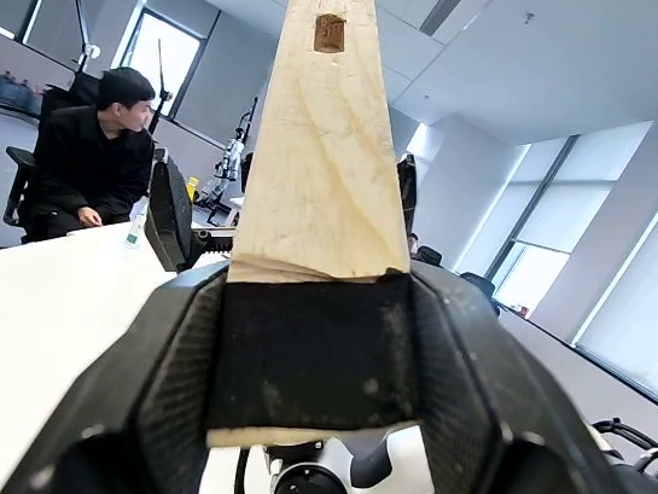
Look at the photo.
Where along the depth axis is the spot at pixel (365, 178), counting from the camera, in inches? That's 3.7 in.
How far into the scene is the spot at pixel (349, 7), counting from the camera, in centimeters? The spot at pixel (349, 7) sits about 12.4 cm away.
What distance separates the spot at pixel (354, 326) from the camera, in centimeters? I'd estimate 7.8 cm.
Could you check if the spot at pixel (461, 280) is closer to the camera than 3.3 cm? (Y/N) N
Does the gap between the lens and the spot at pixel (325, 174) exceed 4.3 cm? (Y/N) Y
